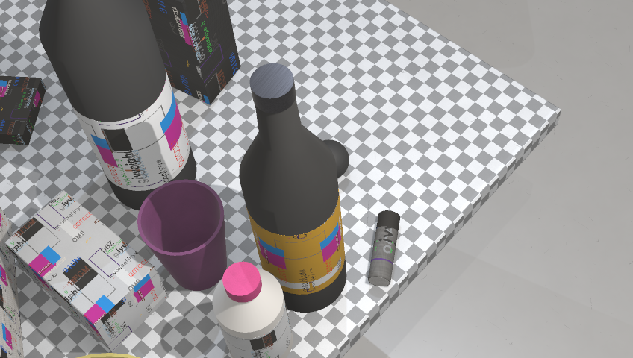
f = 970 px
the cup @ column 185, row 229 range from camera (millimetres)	915
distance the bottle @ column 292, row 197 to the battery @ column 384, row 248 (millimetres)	196
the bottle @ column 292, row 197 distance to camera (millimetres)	726
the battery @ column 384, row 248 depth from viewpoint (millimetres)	898
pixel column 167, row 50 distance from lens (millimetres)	977
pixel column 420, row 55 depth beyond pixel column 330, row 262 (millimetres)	209
